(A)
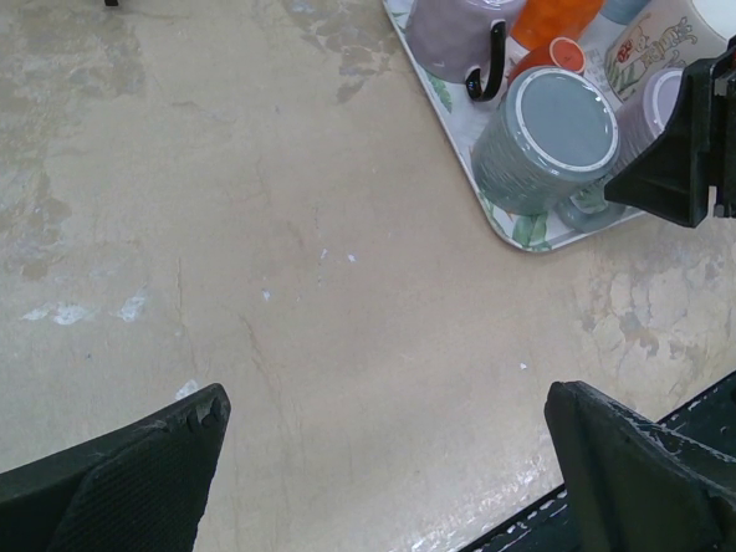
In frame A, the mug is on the right.
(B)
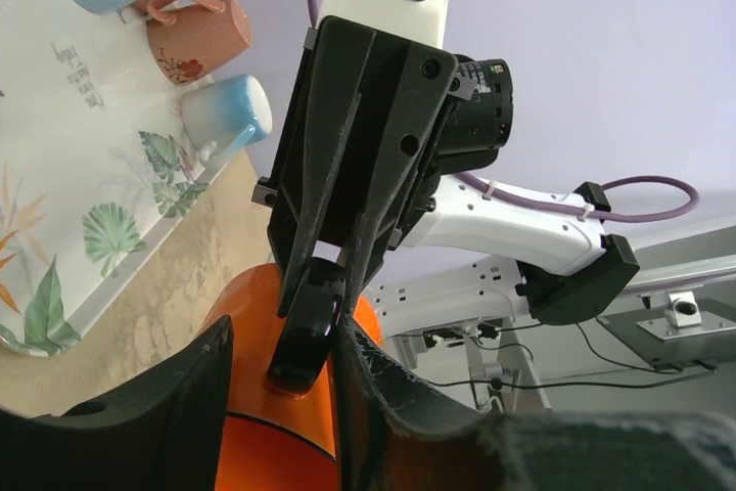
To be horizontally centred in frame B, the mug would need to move right.
